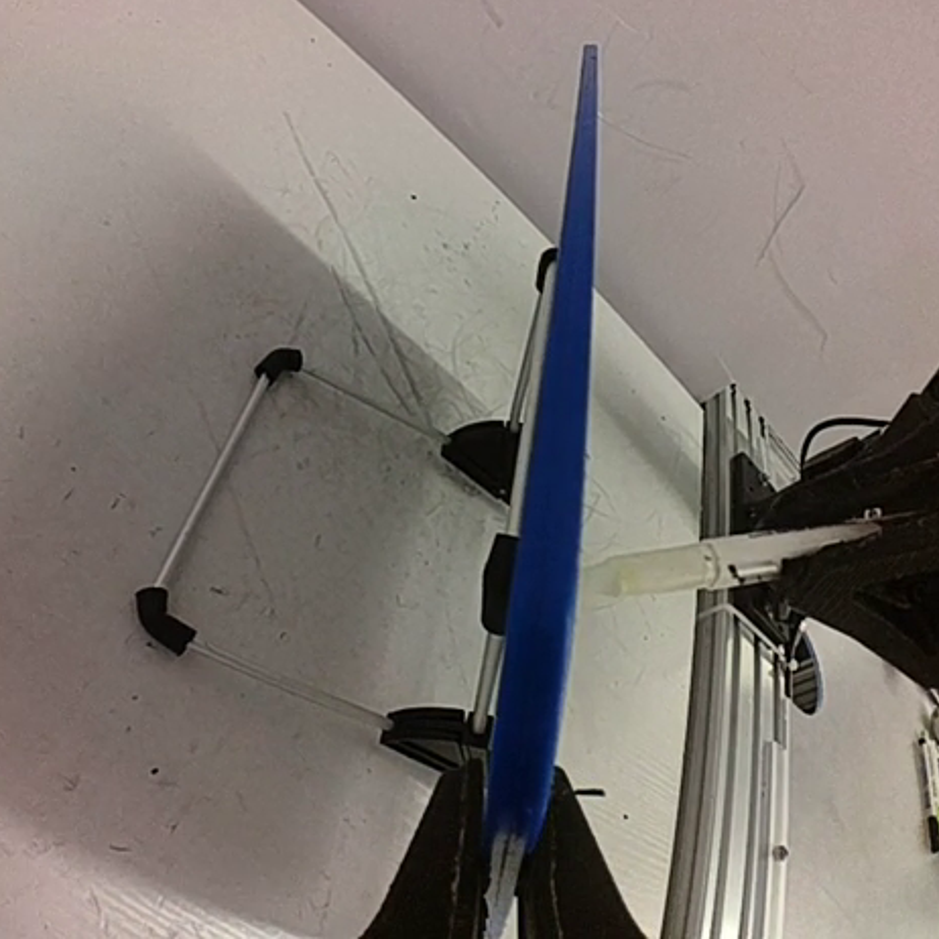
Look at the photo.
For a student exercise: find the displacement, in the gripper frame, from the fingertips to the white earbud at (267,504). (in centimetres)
not in the image

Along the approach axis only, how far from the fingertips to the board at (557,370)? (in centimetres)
roughly 1.5 centimeters

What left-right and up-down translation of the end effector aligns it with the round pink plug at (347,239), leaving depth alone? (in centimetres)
round pink plug not found

